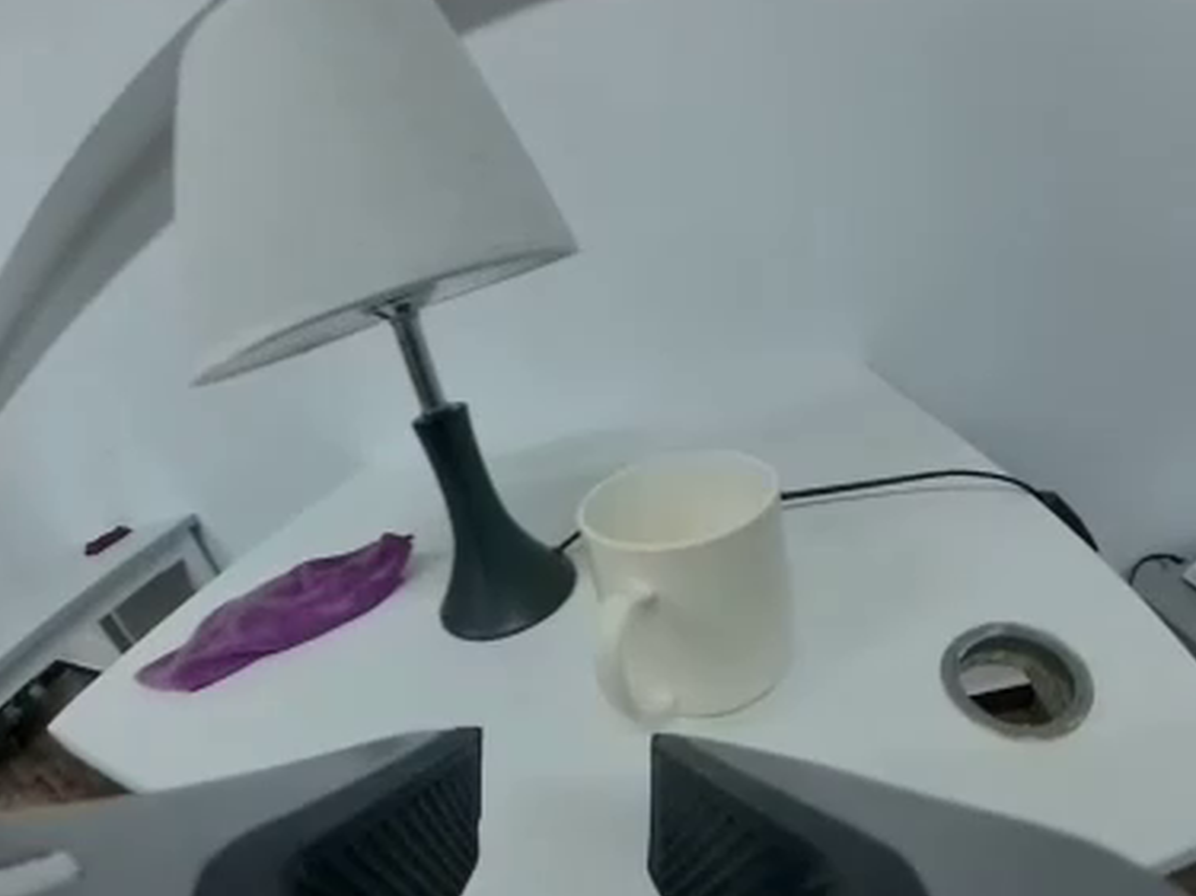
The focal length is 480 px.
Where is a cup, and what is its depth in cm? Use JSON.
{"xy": [687, 585], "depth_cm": 16.4}
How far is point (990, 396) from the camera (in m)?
0.50
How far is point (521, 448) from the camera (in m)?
0.64
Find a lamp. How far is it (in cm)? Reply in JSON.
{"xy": [371, 176], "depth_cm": 15.3}
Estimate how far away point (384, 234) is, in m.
0.15
